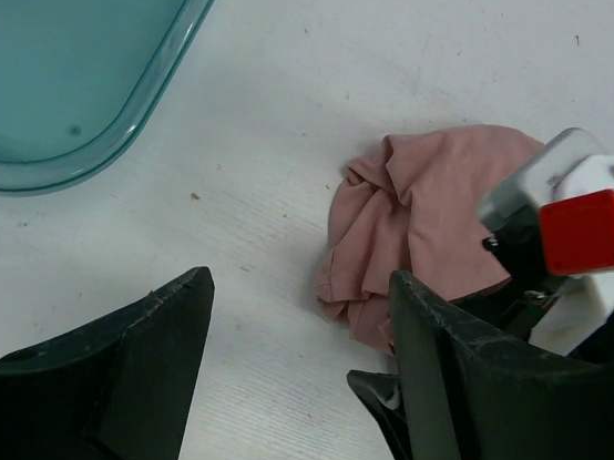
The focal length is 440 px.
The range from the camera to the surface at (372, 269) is 32.3 cm.
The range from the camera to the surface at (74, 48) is 32.4 cm.
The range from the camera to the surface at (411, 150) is 32.9 cm.
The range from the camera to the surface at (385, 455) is 35.1 cm.
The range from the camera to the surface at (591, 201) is 10.9 cm.
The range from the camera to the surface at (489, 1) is 41.2 cm.
